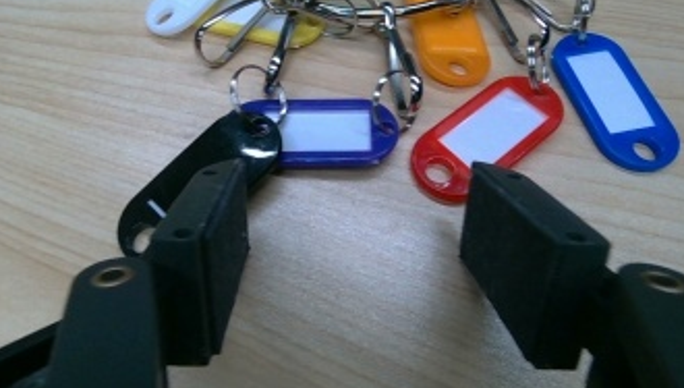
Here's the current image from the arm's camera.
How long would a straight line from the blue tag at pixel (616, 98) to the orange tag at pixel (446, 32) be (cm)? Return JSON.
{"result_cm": 5.2}
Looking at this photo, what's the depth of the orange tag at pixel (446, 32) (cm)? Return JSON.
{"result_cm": 13.9}
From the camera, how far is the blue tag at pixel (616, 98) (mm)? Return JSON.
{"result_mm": 132}
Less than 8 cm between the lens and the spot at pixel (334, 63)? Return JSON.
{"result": false}
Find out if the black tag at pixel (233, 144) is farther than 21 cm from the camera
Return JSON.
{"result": false}
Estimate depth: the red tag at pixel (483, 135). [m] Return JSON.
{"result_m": 0.124}
